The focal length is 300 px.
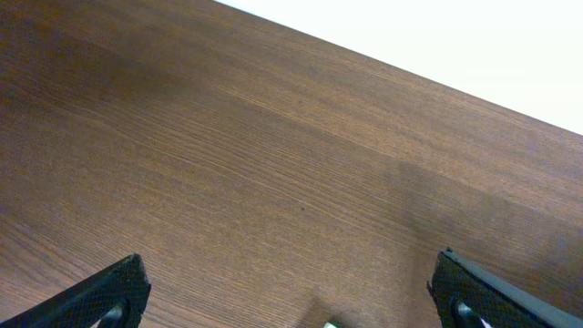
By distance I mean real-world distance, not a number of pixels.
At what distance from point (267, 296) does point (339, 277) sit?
0.080m

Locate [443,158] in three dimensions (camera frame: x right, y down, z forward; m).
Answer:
(0.202, -0.009, 0.396)

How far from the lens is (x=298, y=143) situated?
380 mm

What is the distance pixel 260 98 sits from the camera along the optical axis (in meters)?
0.400

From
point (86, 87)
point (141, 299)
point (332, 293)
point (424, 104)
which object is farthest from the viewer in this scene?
point (424, 104)

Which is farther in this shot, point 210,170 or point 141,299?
point 210,170

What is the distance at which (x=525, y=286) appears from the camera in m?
0.342

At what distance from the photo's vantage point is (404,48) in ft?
1.375

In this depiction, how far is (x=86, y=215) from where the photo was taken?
319mm

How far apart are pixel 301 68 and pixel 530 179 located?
1.147 ft

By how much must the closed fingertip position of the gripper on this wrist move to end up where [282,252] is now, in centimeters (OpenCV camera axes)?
(-1.0, 6.4, 23.2)

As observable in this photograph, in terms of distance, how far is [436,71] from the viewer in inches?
17.09

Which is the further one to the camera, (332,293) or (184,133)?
(184,133)

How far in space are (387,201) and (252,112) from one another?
20.6 centimetres

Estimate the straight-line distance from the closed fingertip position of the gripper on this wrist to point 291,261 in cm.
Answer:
24.1

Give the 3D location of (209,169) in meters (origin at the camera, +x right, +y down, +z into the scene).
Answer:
(-0.100, 0.006, 0.354)

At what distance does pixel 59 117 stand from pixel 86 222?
141mm

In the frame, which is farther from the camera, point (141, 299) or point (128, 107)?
point (128, 107)

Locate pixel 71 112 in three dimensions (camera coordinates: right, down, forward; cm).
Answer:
(-27.4, -6.5, 36.2)

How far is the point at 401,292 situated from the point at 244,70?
13.49 inches

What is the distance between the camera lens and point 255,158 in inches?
14.42

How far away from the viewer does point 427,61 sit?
1.391 ft

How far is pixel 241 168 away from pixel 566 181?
441 millimetres

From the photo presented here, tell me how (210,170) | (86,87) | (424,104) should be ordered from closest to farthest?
1. (210,170)
2. (86,87)
3. (424,104)

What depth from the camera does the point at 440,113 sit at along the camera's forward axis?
0.423 metres

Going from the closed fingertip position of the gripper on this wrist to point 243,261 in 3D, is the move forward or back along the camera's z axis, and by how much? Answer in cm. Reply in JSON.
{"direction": "forward", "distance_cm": 22.4}

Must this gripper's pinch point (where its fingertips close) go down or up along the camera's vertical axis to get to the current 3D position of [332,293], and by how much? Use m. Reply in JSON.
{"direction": "down", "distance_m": 0.105}
